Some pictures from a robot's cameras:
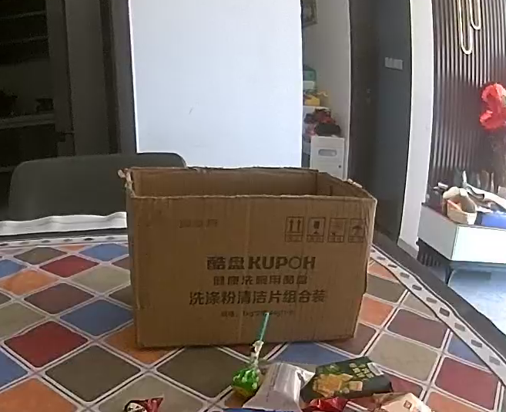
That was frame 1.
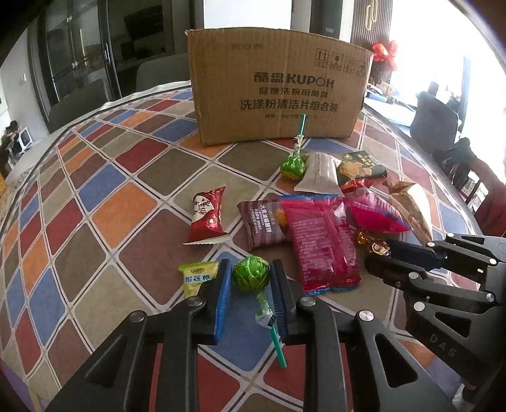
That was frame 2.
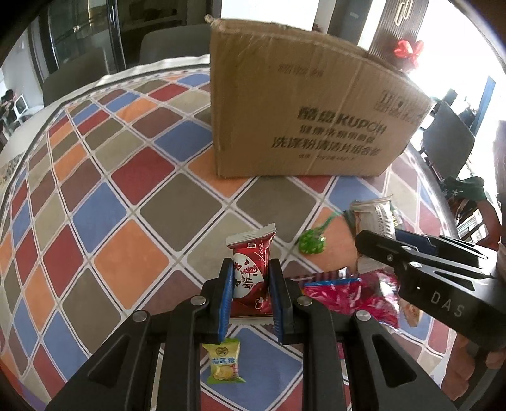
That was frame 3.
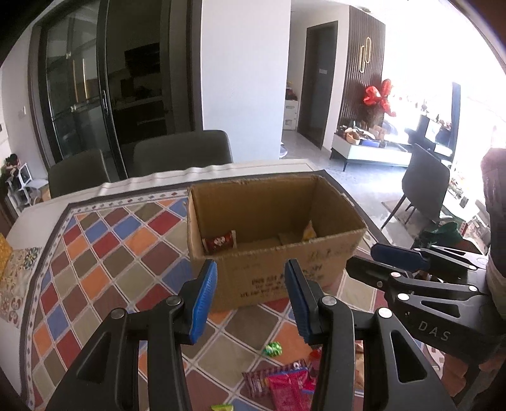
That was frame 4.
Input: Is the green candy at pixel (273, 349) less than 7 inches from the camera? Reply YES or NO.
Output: NO
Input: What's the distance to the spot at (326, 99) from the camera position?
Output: Its depth is about 97.2 inches.
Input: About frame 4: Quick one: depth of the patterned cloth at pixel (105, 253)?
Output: Maybe 13.9 inches.
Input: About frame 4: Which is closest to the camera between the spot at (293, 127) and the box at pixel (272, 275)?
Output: The box at pixel (272, 275) is closer to the camera.
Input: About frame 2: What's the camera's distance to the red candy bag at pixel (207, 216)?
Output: The camera is 5.8 inches from the red candy bag at pixel (207, 216).
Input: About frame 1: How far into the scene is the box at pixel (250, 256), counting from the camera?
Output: That's 16.7 inches.
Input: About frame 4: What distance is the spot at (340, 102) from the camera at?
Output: 79.2 inches, roughly.
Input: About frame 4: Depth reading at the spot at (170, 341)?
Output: Roughly 2.1 inches.
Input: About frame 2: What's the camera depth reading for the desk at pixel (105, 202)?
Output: It's about 7.1 inches away.
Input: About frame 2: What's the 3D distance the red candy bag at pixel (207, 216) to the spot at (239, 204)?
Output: Straight line: 1.4 inches.
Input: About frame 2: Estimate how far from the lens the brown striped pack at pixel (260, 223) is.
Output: Depth: 6.1 inches.
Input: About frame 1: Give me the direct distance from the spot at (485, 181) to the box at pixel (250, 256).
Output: 106.1 inches or so.
